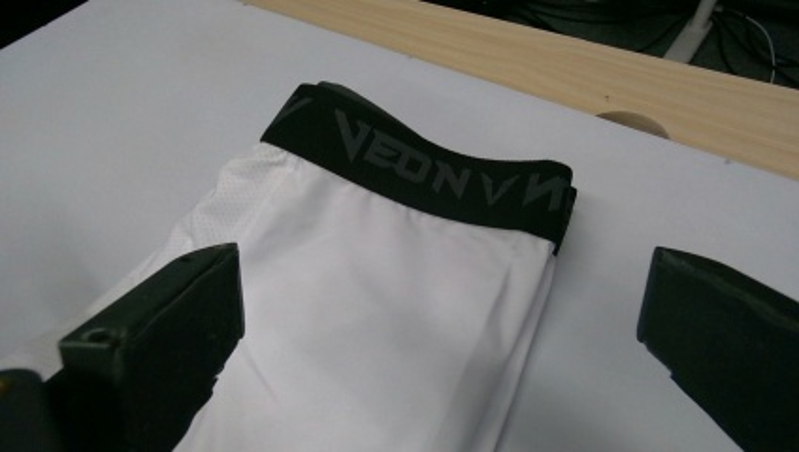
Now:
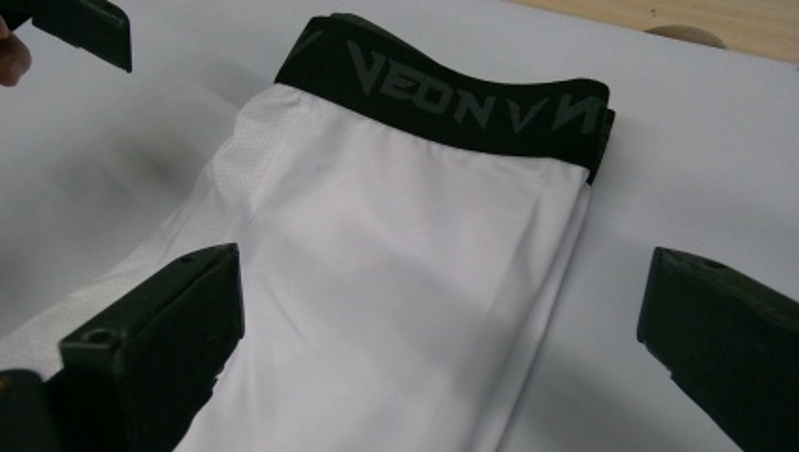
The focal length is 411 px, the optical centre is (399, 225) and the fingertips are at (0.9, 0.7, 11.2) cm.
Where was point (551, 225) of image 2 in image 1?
[521, 292]
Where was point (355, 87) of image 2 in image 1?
[340, 152]
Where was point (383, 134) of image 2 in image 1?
[365, 198]
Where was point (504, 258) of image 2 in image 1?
[478, 323]
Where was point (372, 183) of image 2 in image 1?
[351, 244]
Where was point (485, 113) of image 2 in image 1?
[461, 185]
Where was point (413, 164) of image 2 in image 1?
[393, 229]
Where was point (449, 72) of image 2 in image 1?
[430, 145]
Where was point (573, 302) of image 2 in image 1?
[542, 367]
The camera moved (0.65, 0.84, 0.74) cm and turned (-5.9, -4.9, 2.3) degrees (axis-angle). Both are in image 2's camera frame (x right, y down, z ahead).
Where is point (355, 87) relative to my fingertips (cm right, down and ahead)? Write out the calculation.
Match in image 1: (340, 152)
Lens distortion: small
Corrected for the turn = (340, 152) rotated by (5.9, 4.9, -2.3) degrees = (371, 110)
Shift in y = 110 - 87 = 23 px
Pixels from centre = 110 - 225 = -115 px
Depth = (focal length * move down - pixels from centre * move ahead) / shift = (411 * 0.84 - (-115) * 0.74) / 23 = (345.24 - (-85.1)) / 23 = 430.34 / 23 = 18.7 cm
Right of the camera = (x - centre x) * depth / focal length = (355 - 399) * 18.7 / 411 = -2.0 cm
Down from the camera = (y - centre y) * depth / focal length = (87 - 225) * 18.7 / 411 = -6.3 cm
Offset = (right, down, depth) - fingertips = (-2.0, -6.3, 18.7) - (0.9, 0.7, 11.2) = (-2.9, -7.0, 7.5) cm
Would closing now pinch that exact spot? no
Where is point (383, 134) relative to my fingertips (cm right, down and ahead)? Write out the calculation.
Match in image 1: (365, 198)
Lens distortion: small
Corrected for the turn = (365, 198) rotated by (5.9, 4.9, -2.3) degrees = (398, 156)
Shift in y = 156 - 134 = 22 px
Pixels from centre = 156 - 225 = -69 px
Depth = (focal length * move down - pixels from centre * move ahead) / shift = (411 * 0.84 - (-69) * 0.74) / 22 = (345.24 - (-51.06)) / 22 = 396.3 / 22 = 18.0 cm
Right of the camera = (x - centre x) * depth / focal length = (383 - 399) * 18.0 / 411 = -0.7 cm
Down from the camera = (y - centre y) * depth / focal length = (134 - 225) * 18.0 / 411 = -4.0 cm
Offset = (right, down, depth) - fingertips = (-0.7, -4.0, 18.0) - (0.9, 0.7, 11.2) = (-1.6, -4.7, 6.8) cm
Would closing now pinch that exact spot? no
